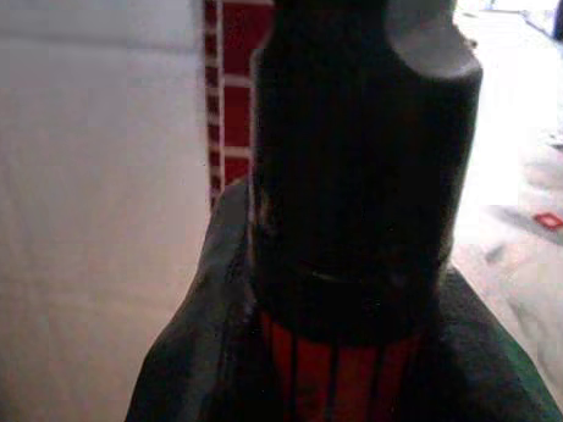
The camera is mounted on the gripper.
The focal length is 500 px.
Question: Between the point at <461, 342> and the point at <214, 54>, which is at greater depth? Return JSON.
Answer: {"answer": "point at <214, 54>"}

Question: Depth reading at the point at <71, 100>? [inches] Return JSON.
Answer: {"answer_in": 14.2}

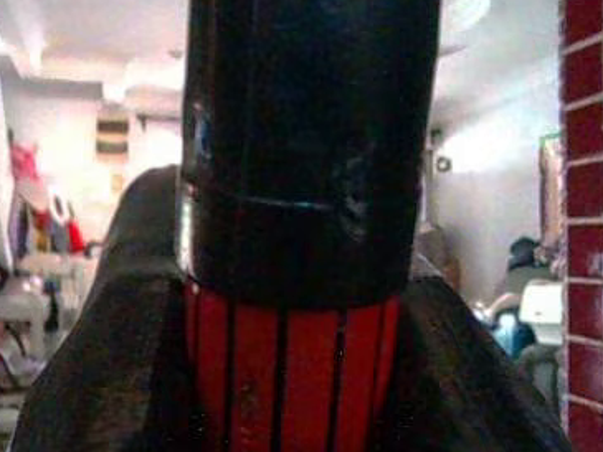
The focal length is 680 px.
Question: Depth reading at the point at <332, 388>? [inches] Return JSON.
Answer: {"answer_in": 2.4}

